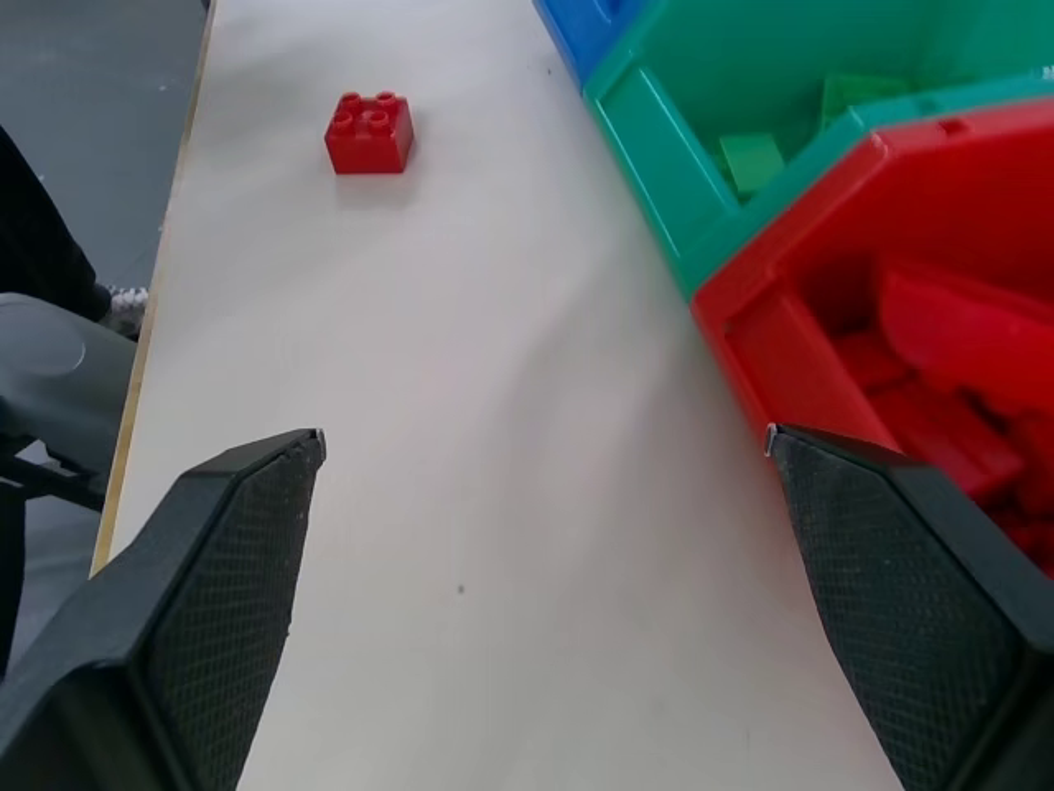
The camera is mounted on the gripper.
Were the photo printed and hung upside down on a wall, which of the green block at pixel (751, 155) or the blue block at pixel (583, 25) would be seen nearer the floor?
The blue block
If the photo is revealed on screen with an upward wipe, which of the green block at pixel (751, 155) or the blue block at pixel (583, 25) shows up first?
The green block
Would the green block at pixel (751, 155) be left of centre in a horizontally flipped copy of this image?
Yes
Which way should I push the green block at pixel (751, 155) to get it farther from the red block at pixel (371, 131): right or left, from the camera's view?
Right
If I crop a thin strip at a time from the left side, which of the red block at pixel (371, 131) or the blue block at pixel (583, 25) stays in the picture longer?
The blue block
